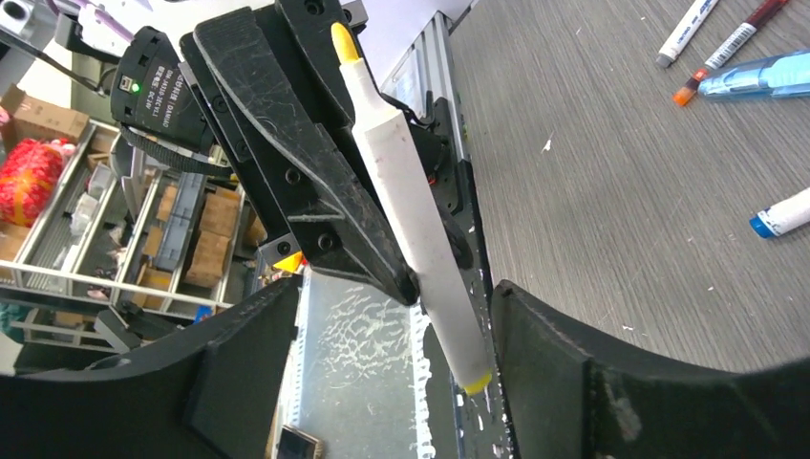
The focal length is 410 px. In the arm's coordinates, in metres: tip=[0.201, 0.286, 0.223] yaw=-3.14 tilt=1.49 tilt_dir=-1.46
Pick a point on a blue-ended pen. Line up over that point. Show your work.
Blue-ended pen: pixel (775, 76)
Spot straight below the gripper: (391, 284)
Error right in the picture ≈ 0.120 m
Error up in the picture ≈ 0.144 m
Picture right, in the arm's axes = (cos(yaw), sin(yaw)) = (cos(-3.14), sin(-3.14)) = (-1.000, -0.002)
Picture up, in the arm's axes = (-sin(yaw), cos(yaw)) = (0.002, -1.000)
Move = error right × picture right + error up × picture up = 0.120 × (-1.000, -0.002) + 0.144 × (0.002, -1.000) = (-0.120, -0.144) m
New position = tip + move = (0.201, 0.286) + (-0.120, -0.144) = (0.081, 0.142) m
Length of the move = √((-0.120)² + (-0.144)²) = 0.187 m
Lined up already (within 0.02 m)? 0.187 ≥ 0.02, so no
